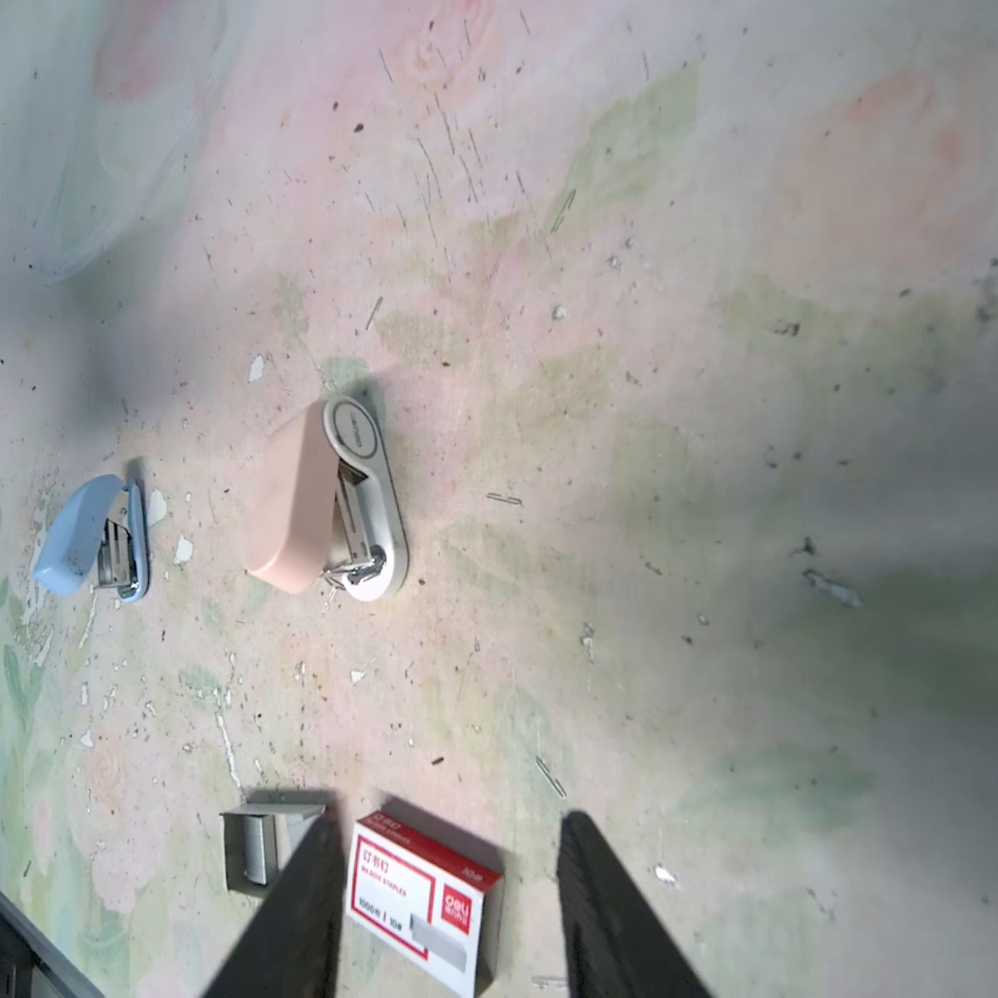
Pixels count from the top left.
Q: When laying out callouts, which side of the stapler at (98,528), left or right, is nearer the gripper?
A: right
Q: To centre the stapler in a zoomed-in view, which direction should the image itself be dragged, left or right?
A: right
